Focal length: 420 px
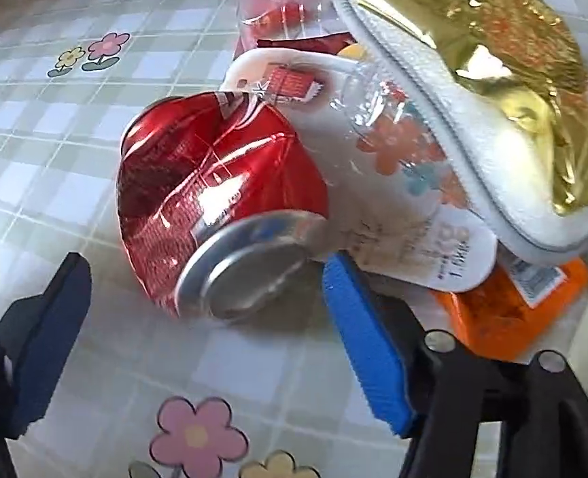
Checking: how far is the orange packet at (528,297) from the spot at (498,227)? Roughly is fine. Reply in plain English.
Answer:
The distance from the orange packet at (528,297) to the spot at (498,227) is 5 centimetres.
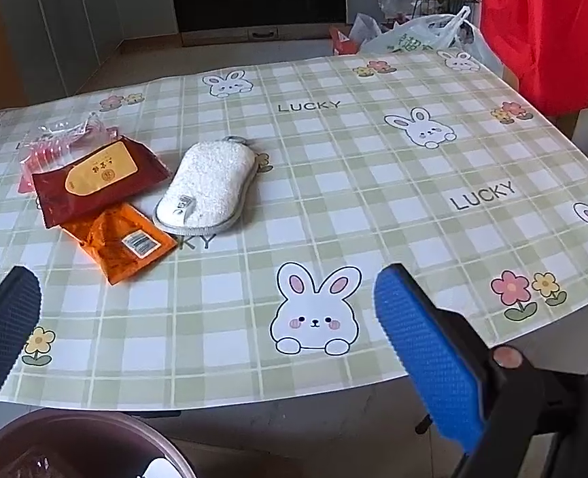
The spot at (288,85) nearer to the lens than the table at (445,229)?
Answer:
No
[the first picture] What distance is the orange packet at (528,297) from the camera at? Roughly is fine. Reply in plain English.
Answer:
Seen from the camera, the orange packet at (528,297) lies at a depth of 17 centimetres.
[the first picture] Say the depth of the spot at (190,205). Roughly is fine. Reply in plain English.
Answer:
In camera coordinates, the spot at (190,205) has a depth of 16 centimetres.
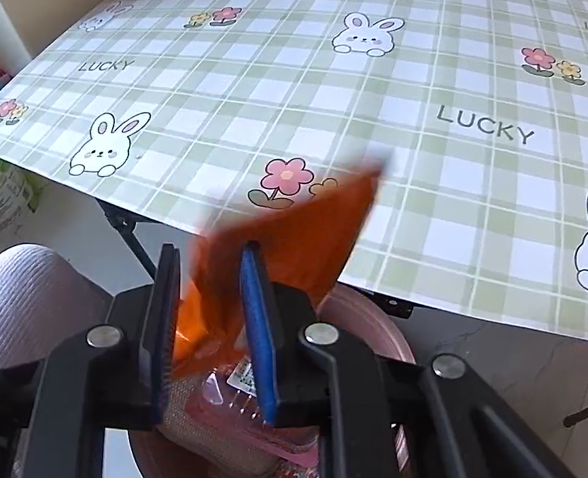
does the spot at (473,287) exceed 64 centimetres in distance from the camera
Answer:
No
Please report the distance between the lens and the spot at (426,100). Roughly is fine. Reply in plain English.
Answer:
The spot at (426,100) sits 36 centimetres from the camera.
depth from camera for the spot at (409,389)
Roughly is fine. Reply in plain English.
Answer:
The distance from the camera to the spot at (409,389) is 8 centimetres.
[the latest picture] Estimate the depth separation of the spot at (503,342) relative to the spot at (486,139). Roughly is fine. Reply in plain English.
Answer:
Measured from the camera, the spot at (503,342) sits behind the spot at (486,139) by 38 centimetres.
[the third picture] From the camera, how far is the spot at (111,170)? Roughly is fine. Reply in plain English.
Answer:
The z-distance from the camera to the spot at (111,170) is 37 centimetres.
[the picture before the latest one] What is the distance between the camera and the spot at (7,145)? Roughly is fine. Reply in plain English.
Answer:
The camera sees the spot at (7,145) at a depth of 54 centimetres.
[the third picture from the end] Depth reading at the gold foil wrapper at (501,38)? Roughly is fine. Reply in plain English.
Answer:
Looking through the camera, the gold foil wrapper at (501,38) is about 13 centimetres away.
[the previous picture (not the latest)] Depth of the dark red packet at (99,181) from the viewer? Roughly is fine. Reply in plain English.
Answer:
From the lens, the dark red packet at (99,181) is about 43 centimetres away.
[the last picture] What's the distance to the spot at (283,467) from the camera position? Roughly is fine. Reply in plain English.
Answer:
The spot at (283,467) lies at roughly 41 centimetres from the camera.
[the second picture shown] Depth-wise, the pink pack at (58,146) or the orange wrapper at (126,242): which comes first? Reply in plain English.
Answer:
Of the pink pack at (58,146) and the orange wrapper at (126,242), the shallower in depth is the orange wrapper.
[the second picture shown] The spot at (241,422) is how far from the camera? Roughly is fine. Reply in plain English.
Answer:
The spot at (241,422) appears at a camera distance of 75 centimetres.
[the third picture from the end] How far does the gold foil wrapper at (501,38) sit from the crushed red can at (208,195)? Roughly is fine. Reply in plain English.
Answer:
The distance separating the crushed red can at (208,195) and the gold foil wrapper at (501,38) is roughly 13 centimetres.
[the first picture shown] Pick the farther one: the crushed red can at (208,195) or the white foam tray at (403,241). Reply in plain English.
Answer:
Of the crushed red can at (208,195) and the white foam tray at (403,241), the one farther from the camera is the white foam tray.
